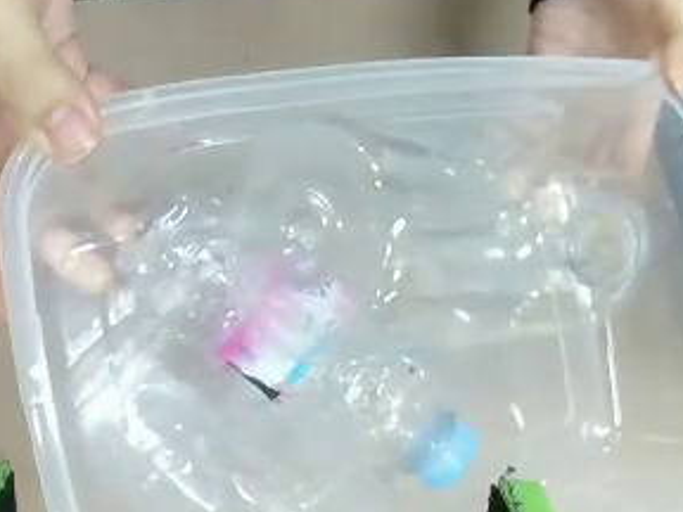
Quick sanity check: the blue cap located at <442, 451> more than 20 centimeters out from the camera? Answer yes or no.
yes
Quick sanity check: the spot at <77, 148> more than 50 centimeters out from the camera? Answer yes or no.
no
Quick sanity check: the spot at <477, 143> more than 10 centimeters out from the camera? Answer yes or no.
yes
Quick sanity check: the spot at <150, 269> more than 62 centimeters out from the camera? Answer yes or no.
no
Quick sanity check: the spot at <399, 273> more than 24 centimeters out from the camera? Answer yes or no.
yes
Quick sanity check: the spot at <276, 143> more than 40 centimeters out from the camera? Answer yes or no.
no
